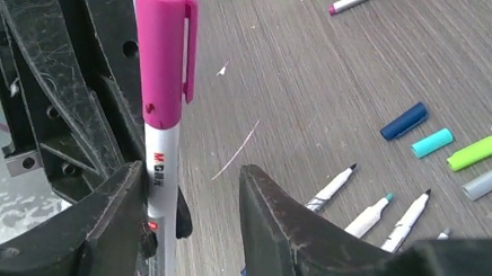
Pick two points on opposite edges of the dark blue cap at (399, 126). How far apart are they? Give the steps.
True size ~ 4.1 cm
Edges: (384, 138), (425, 108)
Size in the image = sqrt((425 - 384)**2 + (138 - 108)**2) = 51 px
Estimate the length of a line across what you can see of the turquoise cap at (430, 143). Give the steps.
True size ~ 3.2 cm
Edges: (413, 152), (450, 134)
Size in the image = sqrt((450 - 413)**2 + (152 - 134)**2) = 41 px
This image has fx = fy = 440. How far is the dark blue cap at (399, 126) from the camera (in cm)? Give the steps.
Depth = focal length * true size / size in the image = 440 * 4.1 / 51 = 35.4 cm
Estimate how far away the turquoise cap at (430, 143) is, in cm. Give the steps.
Depth = focal length * true size / size in the image = 440 * 3.2 / 41 = 34.3 cm
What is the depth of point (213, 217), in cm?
42.7
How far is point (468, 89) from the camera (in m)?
0.368
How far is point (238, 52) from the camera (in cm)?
53.6
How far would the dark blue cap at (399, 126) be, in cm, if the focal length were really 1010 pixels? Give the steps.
Depth = focal length * true size / size in the image = 1010 * 4.1 / 51 = 81.2 cm
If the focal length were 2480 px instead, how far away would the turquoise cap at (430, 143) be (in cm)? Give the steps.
Depth = focal length * true size / size in the image = 2480 * 3.2 / 41 = 193.6 cm
